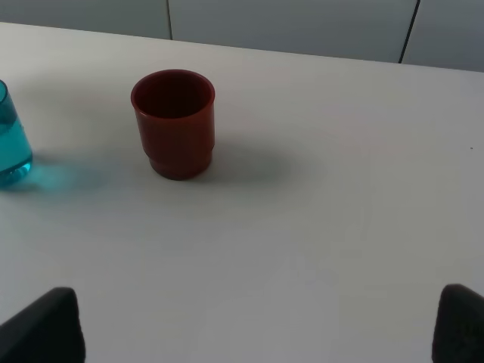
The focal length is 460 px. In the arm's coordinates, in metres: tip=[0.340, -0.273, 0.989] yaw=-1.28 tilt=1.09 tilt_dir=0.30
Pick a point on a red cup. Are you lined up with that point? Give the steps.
Red cup: at (172, 100)
Spot straight below the gripper: below the image
Gap right in the image ≈ -0.064 m
Gap up in the image ≈ 0.299 m
Image right, in the arm's axes = (cos(yaw), sin(yaw)) = (cos(-1.28), sin(-1.28)) = (0.287, -0.958)
Image up, in the arm's axes = (-sin(yaw), cos(yaw)) = (0.958, 0.287)
Move = gap right · image right + gap up · image up = -0.064 · (0.287, -0.958) + 0.299 · (0.958, 0.287) = (0.268, 0.147) m
New position = tip + move = (0.340, -0.273) + (0.268, 0.147) = (0.608, -0.126) m
Length of the move = √(0.268² + 0.147²) = 0.306 m
Lined up (within 0.02 m)? 0.306 ≥ 0.02, so no
